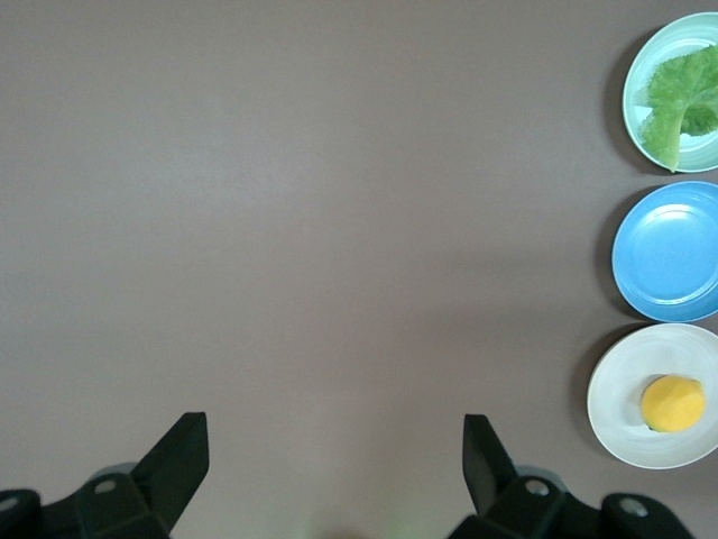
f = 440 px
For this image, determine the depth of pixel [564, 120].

About 0.596 meters.

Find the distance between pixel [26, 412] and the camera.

About 0.672 meters.

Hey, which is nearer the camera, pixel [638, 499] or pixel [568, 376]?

Pixel [638, 499].

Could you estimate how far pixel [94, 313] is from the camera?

About 0.647 meters.

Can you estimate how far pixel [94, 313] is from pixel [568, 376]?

About 0.719 meters.

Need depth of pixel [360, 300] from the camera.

About 0.639 meters.

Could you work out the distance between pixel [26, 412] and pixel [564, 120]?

About 0.914 meters.

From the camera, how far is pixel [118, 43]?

About 0.588 meters.

